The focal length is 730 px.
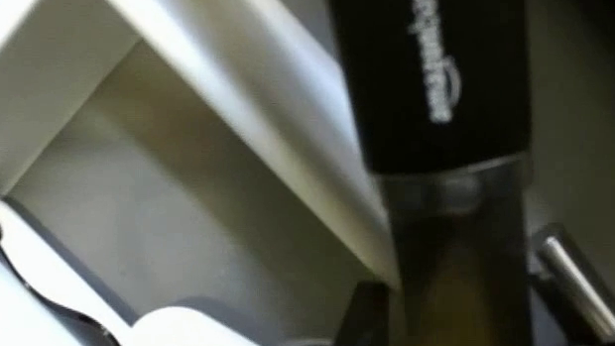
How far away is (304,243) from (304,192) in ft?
0.11

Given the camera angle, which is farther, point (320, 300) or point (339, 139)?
point (320, 300)

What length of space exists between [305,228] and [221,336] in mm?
36

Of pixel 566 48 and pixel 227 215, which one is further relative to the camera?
pixel 227 215

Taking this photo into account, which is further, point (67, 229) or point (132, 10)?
point (67, 229)

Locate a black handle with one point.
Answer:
[458,14]

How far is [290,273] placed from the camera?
196mm

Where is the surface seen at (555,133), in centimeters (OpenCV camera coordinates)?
(5.8, -0.9, 17.2)

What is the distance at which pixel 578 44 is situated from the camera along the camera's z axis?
0.16 metres

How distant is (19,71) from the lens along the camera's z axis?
167mm

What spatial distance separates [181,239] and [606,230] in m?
0.11

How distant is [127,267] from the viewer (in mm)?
207

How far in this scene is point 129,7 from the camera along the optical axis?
0.16 meters

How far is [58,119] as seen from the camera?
0.20 m

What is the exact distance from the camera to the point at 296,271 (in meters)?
0.20

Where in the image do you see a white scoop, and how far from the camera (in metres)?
(61, 275), 0.206 metres

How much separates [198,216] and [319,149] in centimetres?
4.9

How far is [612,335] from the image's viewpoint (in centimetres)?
13.4

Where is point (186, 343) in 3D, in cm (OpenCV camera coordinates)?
(-3.2, 4.5, 18.9)
